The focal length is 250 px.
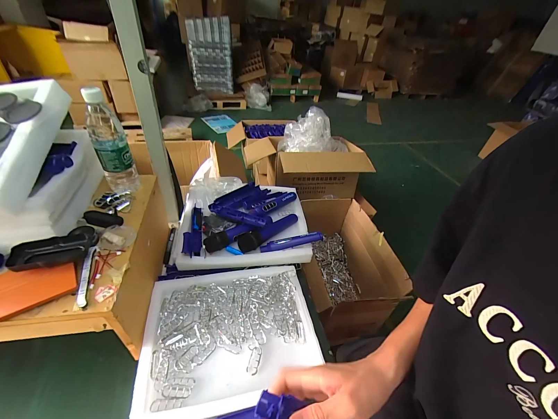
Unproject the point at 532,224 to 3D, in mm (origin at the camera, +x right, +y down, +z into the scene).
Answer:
(222, 13, 221)

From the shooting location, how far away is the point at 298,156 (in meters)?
1.453

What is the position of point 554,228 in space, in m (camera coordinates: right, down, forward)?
(0.230, 0.016, 0.211)

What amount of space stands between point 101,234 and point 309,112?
1.399 metres

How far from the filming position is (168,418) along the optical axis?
0.421 meters

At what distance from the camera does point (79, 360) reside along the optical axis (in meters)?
0.513

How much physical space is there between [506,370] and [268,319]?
0.433 metres

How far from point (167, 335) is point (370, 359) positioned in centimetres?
42.0

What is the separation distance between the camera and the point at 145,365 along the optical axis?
48.0 centimetres

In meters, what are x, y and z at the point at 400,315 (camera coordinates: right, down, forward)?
(0.486, 0.426, 1.010)

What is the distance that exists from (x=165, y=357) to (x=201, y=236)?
11.55 inches

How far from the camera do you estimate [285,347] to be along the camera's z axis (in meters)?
0.543

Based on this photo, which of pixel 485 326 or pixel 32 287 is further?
pixel 32 287

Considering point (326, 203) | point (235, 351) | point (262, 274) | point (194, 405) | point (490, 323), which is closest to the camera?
point (490, 323)

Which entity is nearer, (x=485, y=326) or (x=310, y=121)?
(x=485, y=326)

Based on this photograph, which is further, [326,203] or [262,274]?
[326,203]

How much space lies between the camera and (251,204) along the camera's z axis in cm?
78.9

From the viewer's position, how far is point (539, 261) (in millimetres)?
215

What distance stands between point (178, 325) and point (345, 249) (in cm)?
97.2

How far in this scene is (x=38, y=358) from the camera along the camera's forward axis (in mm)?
502

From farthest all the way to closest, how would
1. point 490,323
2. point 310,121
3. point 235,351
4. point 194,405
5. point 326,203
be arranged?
1. point 310,121
2. point 326,203
3. point 235,351
4. point 194,405
5. point 490,323

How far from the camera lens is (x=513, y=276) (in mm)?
228

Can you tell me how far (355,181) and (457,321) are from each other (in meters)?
1.428
